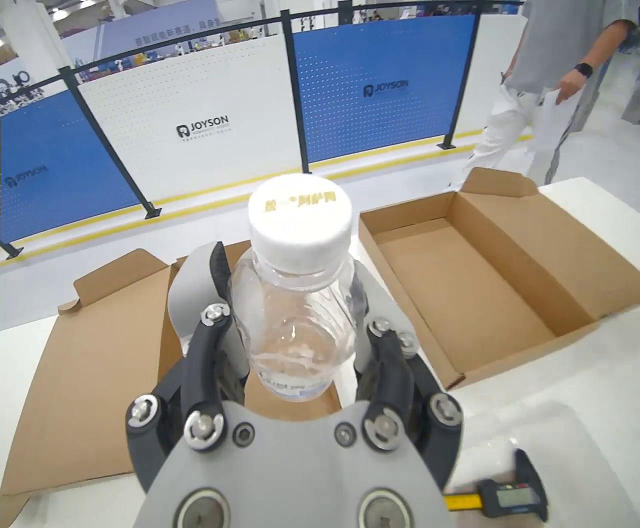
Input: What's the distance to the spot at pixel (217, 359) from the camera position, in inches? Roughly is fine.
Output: approximately 3 inches
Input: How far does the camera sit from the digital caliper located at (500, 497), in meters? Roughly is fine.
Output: approximately 0.22 meters
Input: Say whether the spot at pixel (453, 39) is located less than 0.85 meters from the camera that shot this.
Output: no
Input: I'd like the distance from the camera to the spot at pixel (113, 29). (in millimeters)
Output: approximately 1720 millimeters
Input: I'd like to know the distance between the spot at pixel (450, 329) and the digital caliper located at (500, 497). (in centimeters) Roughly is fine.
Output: approximately 21 centimeters
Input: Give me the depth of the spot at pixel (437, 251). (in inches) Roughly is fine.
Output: approximately 18 inches
